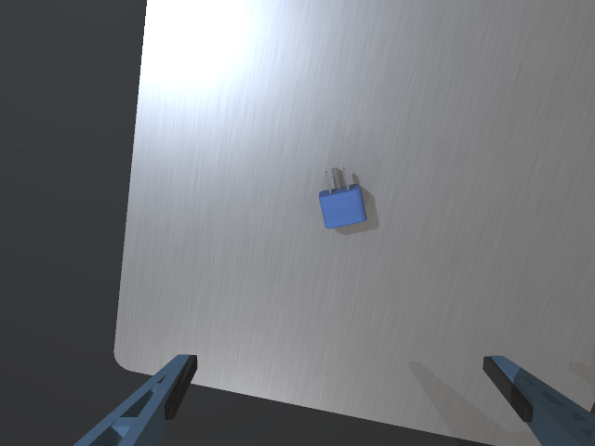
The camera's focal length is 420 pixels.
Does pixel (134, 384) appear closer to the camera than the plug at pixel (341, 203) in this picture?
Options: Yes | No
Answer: No
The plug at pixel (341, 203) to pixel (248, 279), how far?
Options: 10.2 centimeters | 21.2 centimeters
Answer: 10.2 centimeters
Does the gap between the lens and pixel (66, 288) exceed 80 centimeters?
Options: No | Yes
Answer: No
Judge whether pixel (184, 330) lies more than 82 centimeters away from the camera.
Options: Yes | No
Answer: No
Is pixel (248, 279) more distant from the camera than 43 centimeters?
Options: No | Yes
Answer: No
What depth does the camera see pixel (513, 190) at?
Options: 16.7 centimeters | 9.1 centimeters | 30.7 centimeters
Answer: 30.7 centimeters
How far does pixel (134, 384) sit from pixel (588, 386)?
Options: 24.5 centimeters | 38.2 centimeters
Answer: 38.2 centimeters
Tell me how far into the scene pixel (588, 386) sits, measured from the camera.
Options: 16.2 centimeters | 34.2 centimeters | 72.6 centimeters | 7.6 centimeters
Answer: 34.2 centimeters
